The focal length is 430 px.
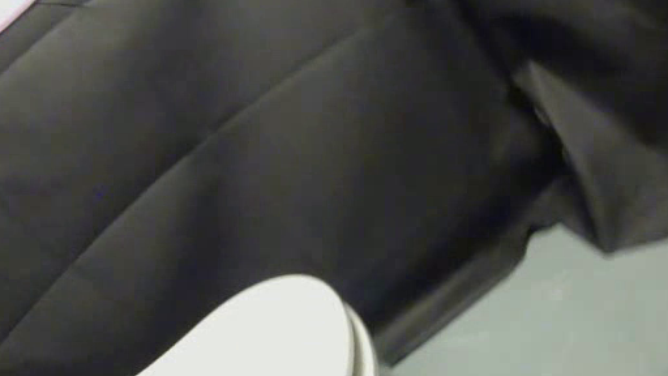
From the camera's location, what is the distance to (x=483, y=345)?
0.673 meters

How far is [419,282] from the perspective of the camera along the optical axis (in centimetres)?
79.7

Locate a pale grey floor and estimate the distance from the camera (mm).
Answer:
[589,374], 492 mm

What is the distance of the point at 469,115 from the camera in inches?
30.88

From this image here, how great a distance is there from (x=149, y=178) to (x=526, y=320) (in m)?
0.692

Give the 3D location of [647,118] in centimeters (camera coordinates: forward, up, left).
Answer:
(59.0, 18.0, -53.5)

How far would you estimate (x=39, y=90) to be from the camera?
573mm

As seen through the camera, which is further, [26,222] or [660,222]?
[660,222]

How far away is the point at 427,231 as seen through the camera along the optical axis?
0.787m

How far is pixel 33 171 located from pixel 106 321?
0.324 metres

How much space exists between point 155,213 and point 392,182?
15.87 inches

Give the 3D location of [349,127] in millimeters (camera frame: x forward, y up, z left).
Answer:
(720, 119, -26)

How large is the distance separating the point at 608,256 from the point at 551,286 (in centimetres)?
13.4

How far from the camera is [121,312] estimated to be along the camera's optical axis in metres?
0.635

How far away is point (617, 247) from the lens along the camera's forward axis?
2.272 feet

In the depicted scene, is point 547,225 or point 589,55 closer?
point 589,55

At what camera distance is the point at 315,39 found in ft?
2.260
